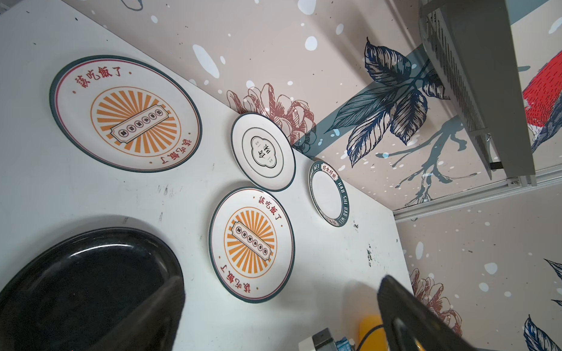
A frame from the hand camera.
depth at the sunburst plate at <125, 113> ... 11 in
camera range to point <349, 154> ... 24 in
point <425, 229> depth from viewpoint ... 33 in
